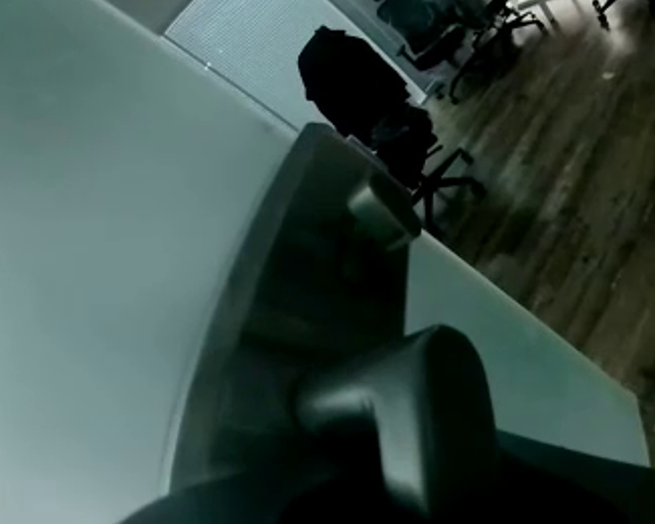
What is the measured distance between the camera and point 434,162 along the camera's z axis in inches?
84.42

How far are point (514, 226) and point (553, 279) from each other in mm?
377

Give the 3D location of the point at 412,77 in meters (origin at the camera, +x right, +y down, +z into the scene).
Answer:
(0.760, -1.961, 2.883)

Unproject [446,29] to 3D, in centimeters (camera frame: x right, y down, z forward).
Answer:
(86.4, -207.5, 218.2)

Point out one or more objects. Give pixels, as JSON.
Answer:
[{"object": "glass door", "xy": [3, 275]}]

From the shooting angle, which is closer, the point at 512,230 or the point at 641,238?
the point at 641,238

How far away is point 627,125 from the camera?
2.778ft

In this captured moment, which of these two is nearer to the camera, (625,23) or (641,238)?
(641,238)

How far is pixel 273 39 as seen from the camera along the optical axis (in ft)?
8.397

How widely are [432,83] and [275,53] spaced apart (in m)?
1.524

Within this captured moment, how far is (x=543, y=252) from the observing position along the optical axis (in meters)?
1.020

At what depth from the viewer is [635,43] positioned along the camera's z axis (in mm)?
930

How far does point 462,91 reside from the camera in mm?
2387

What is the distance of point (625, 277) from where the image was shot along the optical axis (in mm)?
672

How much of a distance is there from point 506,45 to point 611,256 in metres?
2.424

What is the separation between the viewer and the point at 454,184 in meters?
1.654

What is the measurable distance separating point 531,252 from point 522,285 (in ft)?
0.514
